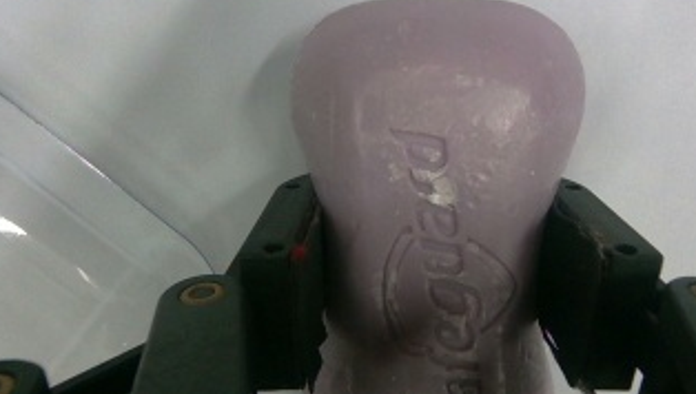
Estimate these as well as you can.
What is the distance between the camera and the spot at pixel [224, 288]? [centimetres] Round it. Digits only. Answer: 7
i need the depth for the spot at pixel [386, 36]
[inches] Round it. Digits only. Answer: 3
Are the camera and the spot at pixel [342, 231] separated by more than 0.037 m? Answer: yes
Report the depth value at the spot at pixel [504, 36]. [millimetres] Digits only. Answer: 71
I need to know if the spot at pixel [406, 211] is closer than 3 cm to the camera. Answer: no
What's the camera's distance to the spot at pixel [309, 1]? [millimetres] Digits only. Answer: 106
